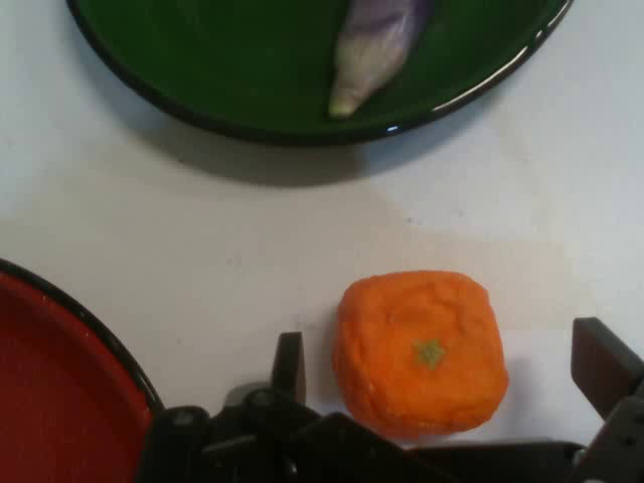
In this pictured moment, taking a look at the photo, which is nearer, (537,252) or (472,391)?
(472,391)

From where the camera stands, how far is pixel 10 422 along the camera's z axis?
0.746 feet

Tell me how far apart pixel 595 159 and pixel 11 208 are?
24.0 centimetres

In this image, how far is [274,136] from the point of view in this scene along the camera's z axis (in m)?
0.223

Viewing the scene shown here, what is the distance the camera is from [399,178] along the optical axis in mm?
249

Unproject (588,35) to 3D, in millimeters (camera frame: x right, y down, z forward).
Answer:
(112, -87, 259)

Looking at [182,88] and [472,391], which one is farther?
[182,88]

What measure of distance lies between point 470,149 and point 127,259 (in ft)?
0.481

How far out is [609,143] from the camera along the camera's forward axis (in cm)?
24.6

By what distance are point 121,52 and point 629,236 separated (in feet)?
0.683

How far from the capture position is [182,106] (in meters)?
0.228

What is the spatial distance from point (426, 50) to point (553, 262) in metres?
0.100

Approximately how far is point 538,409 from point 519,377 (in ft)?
0.041

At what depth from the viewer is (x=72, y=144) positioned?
10.35 inches

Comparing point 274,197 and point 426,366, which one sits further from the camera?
point 274,197

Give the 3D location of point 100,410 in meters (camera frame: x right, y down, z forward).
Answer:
(-0.080, 0.061, 0.221)

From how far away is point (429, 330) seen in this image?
7.45 inches

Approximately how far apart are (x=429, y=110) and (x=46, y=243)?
0.162m

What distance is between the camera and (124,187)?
256 mm

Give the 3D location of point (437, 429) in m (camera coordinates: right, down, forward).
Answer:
(0.034, 0.057, 0.184)

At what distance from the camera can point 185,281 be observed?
0.800ft
